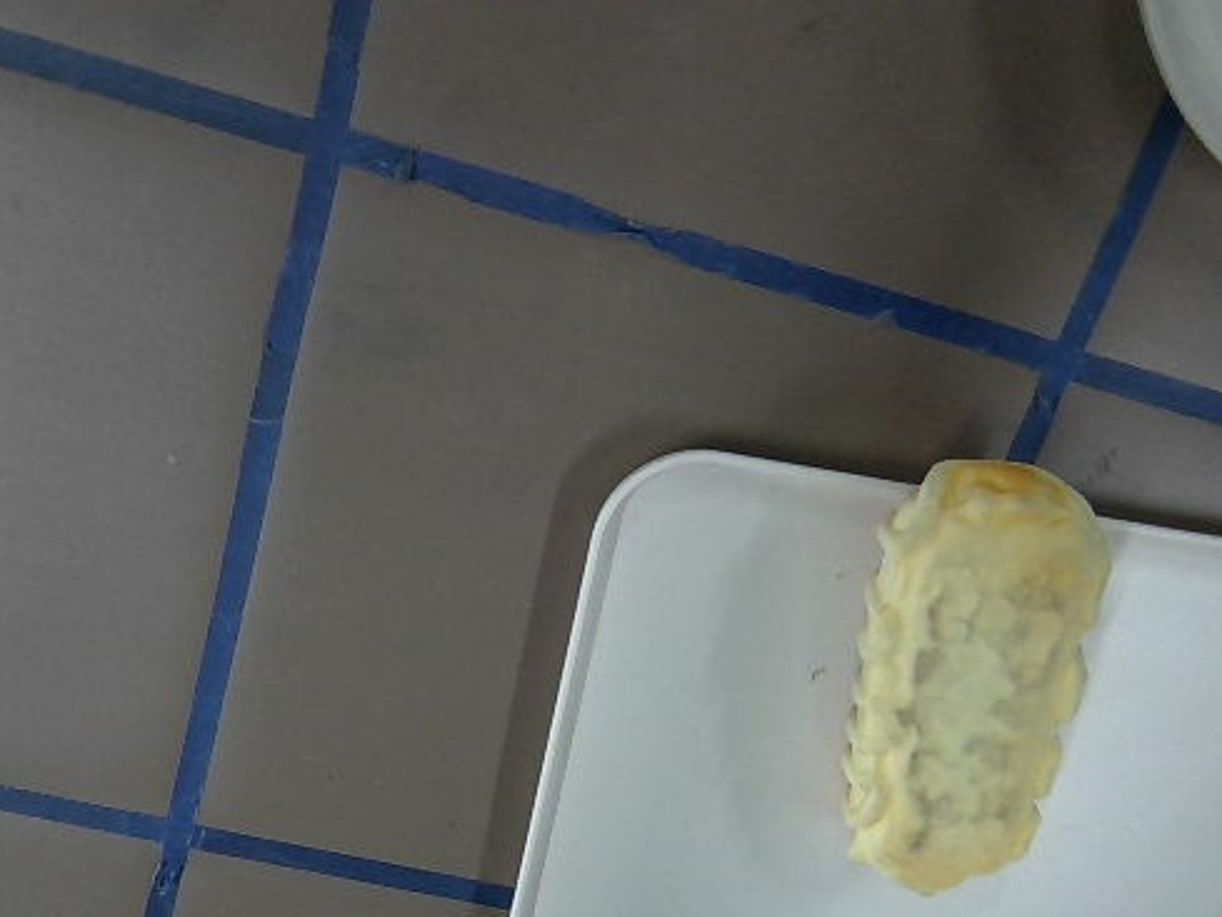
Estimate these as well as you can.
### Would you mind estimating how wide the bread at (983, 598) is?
Around 6.6 centimeters, I'd say.

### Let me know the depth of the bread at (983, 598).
Its depth is about 33.9 centimeters.

